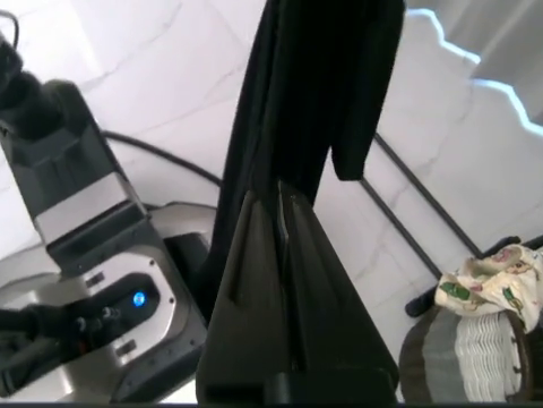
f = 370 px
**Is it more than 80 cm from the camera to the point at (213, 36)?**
Yes

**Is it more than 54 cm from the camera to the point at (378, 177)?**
Yes

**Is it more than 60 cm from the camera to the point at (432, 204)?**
Yes

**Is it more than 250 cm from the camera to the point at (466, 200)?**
No

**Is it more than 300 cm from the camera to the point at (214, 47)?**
No

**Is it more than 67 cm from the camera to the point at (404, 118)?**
Yes

